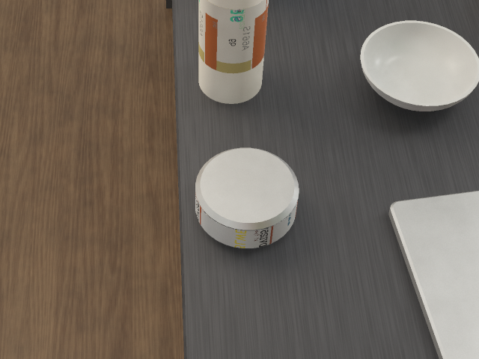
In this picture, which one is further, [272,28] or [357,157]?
[272,28]

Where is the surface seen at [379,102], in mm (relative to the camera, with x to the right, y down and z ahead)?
(131, -73, 846)

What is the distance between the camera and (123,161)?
1.79 meters

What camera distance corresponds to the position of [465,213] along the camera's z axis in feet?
2.48

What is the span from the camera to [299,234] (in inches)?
29.52

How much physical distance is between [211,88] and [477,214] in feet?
0.86

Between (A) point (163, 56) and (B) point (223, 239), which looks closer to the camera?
(B) point (223, 239)

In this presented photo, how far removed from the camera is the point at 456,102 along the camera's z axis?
2.655 feet

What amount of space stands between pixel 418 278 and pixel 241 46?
9.76 inches

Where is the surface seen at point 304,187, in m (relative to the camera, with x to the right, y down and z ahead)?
(0.056, 0.007, 0.780)

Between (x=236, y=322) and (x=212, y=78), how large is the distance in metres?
0.24

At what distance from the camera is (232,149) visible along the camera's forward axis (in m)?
0.76

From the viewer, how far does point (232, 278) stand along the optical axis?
0.72 metres

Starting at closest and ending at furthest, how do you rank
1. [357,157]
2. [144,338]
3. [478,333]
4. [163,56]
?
[478,333] < [357,157] < [144,338] < [163,56]

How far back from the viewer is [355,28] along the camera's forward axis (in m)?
0.91

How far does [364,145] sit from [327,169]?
45mm

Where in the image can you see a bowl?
(419, 65)

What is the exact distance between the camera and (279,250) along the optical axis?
740 millimetres
